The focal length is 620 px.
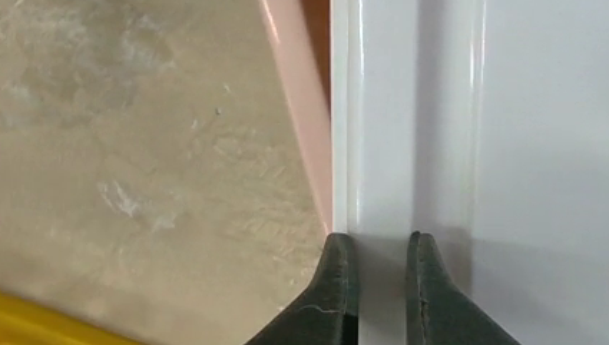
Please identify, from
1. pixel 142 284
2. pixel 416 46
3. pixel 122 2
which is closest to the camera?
pixel 416 46

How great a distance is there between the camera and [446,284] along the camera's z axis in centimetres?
10.5

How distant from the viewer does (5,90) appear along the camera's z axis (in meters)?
0.35

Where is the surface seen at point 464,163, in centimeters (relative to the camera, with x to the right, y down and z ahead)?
(3.9, -0.2, 14.5)

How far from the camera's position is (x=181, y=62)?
0.33m

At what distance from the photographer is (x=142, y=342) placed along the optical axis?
0.36 meters

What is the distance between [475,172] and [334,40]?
45 mm

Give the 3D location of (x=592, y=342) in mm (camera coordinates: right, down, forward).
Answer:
(75, 45, 153)

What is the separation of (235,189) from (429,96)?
8.15 inches

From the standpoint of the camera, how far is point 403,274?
0.364 feet

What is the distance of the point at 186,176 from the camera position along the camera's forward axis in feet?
1.11

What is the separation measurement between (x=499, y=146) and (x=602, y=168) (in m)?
0.03

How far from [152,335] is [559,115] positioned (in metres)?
0.28

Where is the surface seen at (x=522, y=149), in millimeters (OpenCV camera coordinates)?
(52, -6, 144)

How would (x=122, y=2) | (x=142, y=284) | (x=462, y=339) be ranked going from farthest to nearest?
(x=142, y=284), (x=122, y=2), (x=462, y=339)

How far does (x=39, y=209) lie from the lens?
355 millimetres

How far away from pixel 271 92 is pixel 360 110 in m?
0.19

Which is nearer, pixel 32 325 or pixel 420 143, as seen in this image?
pixel 420 143

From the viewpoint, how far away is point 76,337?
0.35m

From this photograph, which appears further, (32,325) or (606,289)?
(32,325)

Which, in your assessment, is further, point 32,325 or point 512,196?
point 32,325

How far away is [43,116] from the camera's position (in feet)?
1.13

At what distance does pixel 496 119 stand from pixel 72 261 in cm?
27.9
